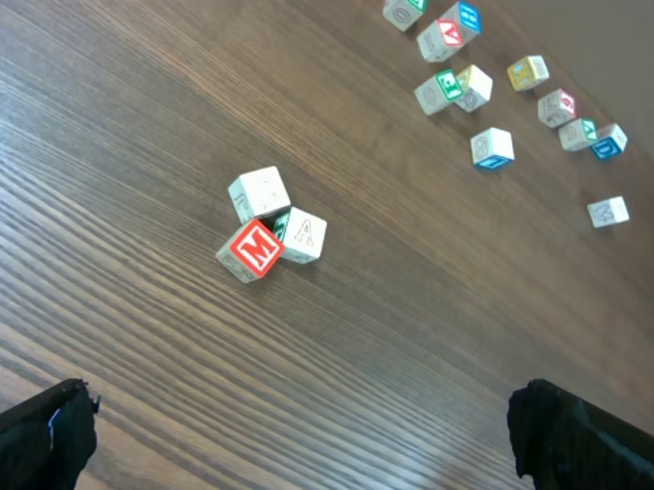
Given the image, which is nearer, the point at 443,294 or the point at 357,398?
the point at 357,398

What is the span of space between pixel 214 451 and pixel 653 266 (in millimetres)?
613

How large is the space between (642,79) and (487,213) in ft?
1.09

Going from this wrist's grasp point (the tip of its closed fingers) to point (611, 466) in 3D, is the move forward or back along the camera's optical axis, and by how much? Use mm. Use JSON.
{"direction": "back", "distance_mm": 26}

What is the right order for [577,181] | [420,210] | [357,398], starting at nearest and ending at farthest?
1. [357,398]
2. [420,210]
3. [577,181]

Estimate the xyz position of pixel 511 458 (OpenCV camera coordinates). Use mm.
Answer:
(167, 193, 404)

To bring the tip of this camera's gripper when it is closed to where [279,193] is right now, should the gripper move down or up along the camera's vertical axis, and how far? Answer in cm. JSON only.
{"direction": "up", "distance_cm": 7.0}

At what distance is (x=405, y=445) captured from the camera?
0.35 meters

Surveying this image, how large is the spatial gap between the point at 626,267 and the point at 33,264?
63.6cm

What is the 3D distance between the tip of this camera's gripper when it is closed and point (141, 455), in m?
0.21

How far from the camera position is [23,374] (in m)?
0.24

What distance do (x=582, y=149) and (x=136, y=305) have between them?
56.6 cm

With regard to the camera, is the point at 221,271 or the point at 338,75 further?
the point at 338,75

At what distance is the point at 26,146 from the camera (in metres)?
0.26

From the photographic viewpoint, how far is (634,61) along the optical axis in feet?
1.88

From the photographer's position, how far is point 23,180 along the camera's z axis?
0.840ft

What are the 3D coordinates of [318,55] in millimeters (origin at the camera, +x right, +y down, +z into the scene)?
(-8, -168, 391)

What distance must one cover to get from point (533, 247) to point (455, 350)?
6.55 inches

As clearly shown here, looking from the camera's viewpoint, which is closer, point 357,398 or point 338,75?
point 357,398

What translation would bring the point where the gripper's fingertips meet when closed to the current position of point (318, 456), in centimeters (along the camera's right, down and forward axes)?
(-0.2, 11.7, 21.8)

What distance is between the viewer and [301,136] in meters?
0.36

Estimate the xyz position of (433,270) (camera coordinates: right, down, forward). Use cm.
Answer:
(9.7, 2.3, 40.5)

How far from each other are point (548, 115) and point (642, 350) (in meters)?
0.31

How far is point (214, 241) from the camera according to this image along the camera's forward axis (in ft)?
1.01

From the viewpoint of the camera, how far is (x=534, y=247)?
0.49 m

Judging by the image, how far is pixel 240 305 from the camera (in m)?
0.31

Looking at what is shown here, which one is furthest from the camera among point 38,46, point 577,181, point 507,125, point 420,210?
point 577,181
